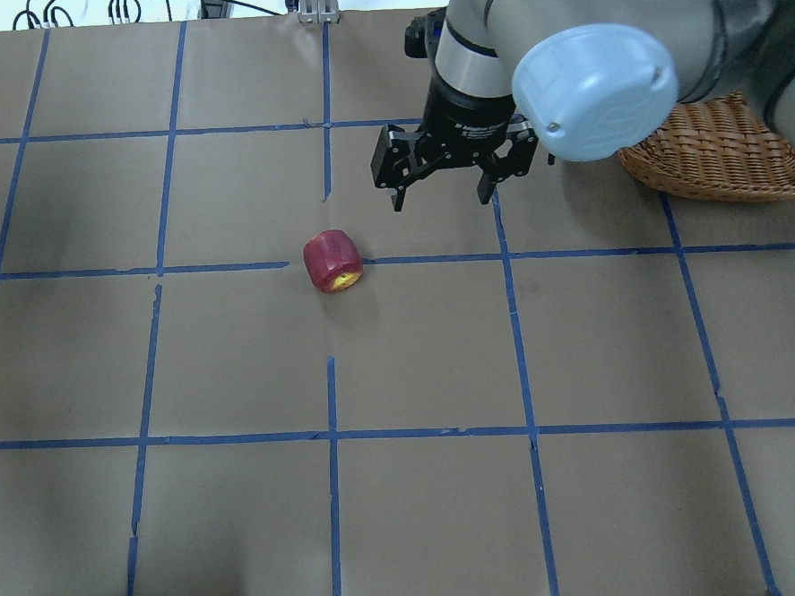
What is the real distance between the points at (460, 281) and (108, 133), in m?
0.594
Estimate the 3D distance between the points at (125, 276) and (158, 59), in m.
0.397
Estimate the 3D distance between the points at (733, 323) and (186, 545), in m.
0.751
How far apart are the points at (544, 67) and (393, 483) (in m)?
0.554
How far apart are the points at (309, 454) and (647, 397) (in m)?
0.429
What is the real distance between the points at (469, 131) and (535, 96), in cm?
16.5
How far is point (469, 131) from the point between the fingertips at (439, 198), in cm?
14.2
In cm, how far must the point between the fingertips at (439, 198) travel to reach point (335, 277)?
21.5
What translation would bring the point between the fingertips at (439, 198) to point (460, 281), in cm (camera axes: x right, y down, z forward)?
7.0, 9.0, 20.9
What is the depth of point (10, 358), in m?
0.854
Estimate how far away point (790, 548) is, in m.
0.712
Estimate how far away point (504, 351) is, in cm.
82.0
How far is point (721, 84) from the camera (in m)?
0.361
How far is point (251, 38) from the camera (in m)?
1.066
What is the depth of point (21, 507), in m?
0.771
